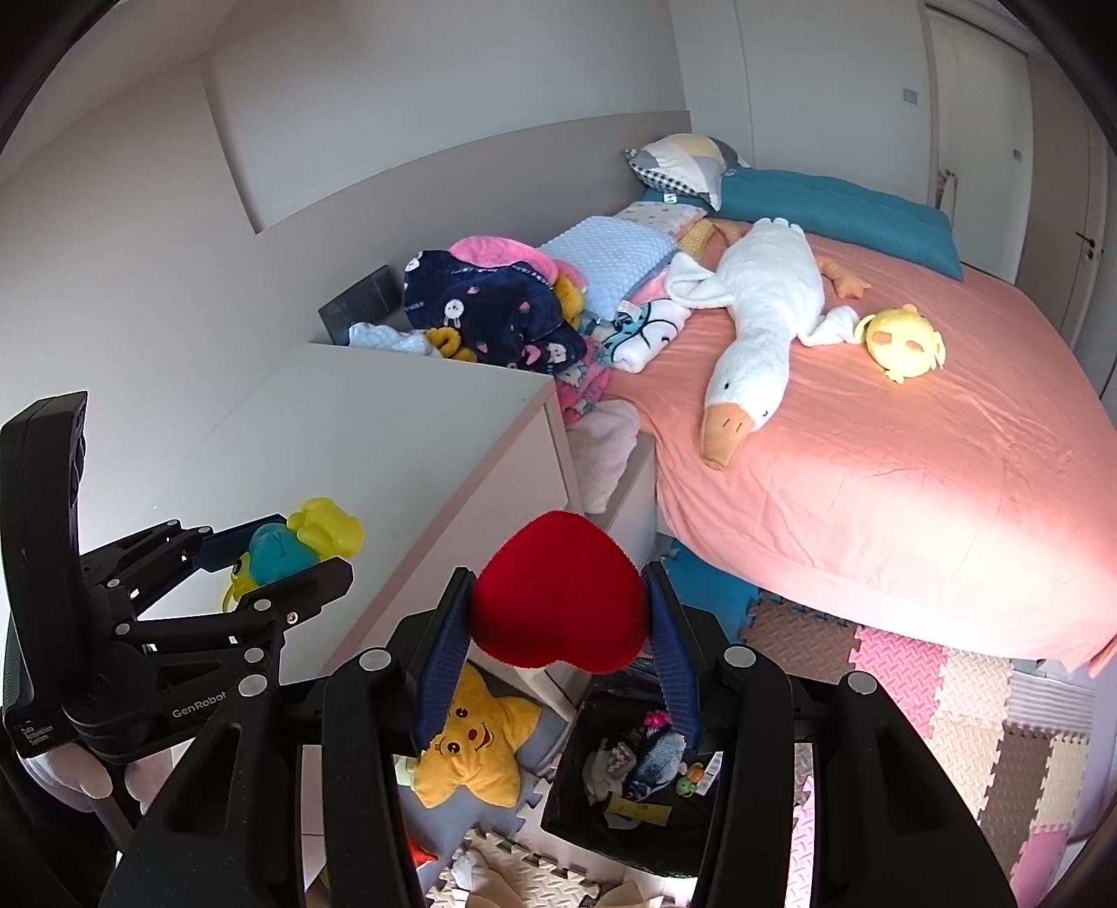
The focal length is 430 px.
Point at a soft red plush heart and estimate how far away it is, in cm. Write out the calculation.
Location: (560, 594)
Endpoints: (475, 584), (646, 597)
Apparent size = sqrt((646 - 475)^2 + (597 - 584)^2) = 171 px
True size ≈ 4.4 cm
Distance from the camera = focal length * true size / apparent size = 430 * 4.4 / 171 = 11.1 cm
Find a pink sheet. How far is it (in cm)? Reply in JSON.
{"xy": [905, 493], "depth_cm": 56.1}
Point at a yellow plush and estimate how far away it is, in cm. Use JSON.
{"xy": [482, 735], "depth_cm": 75.9}
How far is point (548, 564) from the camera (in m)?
0.109
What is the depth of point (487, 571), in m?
0.110
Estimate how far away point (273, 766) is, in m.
0.048
